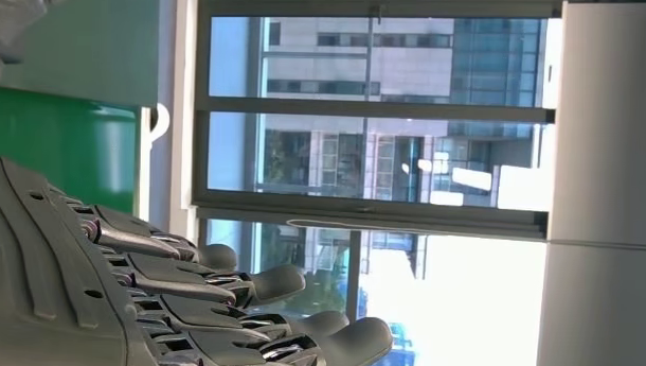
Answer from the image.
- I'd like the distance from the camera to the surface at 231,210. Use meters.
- 2.390 m
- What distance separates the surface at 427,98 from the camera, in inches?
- 90.8 in
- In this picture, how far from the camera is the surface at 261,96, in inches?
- 93.7 in
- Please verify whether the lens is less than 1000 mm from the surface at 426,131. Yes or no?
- no
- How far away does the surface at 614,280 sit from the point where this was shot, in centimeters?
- 212.4 cm
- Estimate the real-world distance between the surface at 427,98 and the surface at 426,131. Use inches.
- 6.4 in
